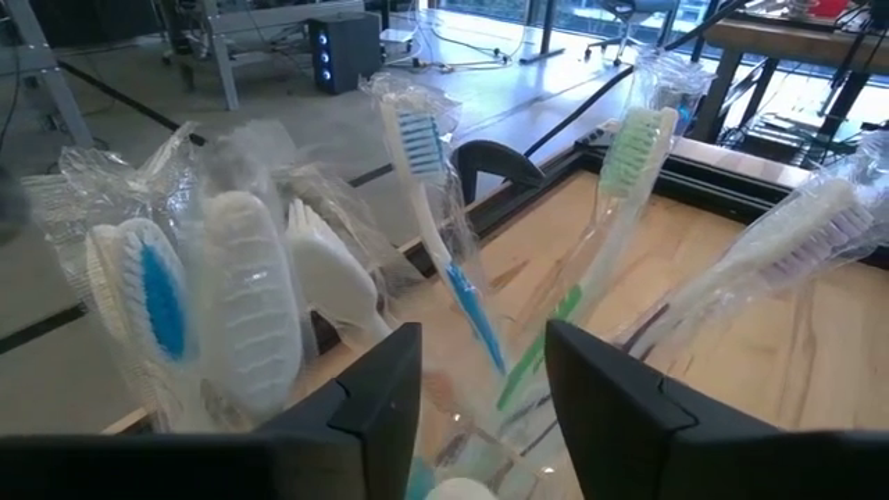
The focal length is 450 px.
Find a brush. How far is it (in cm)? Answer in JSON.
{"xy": [252, 340], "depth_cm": 8.2}
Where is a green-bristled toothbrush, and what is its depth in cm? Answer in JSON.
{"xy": [643, 139], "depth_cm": 13.7}
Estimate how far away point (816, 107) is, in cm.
229.4
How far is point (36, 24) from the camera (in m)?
2.017
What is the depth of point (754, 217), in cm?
42.5
